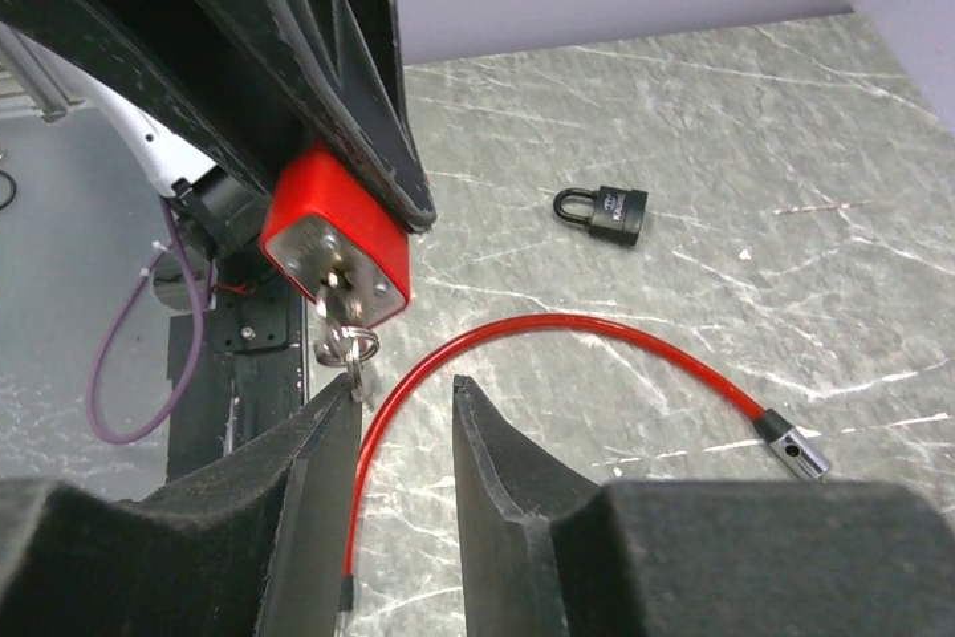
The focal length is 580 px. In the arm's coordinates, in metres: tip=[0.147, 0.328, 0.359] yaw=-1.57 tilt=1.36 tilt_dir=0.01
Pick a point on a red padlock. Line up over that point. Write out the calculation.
Red padlock: at (330, 232)
Where the gripper would land: (443, 547)
Gap right in the picture ≈ -0.010 m
Gap up in the picture ≈ 0.015 m
Picture right, in the arm's axes = (cos(yaw), sin(yaw)) = (cos(-1.57), sin(-1.57)) = (0.001, -1.000)
Picture up, in the arm's axes = (-sin(yaw), cos(yaw)) = (1.000, 0.001)
Move = gap right · picture right + gap up · picture up = -0.010 · (0.001, -1.000) + 0.015 · (1.000, 0.001) = (0.015, 0.010) m
New position = tip + move = (0.147, 0.328) + (0.015, 0.010) = (0.162, 0.338) m
Distance to move = √(0.015² + 0.010²) = 0.018 m
Lined up before the move (within 0.02 m)? 0.018 < 0.02, so yes
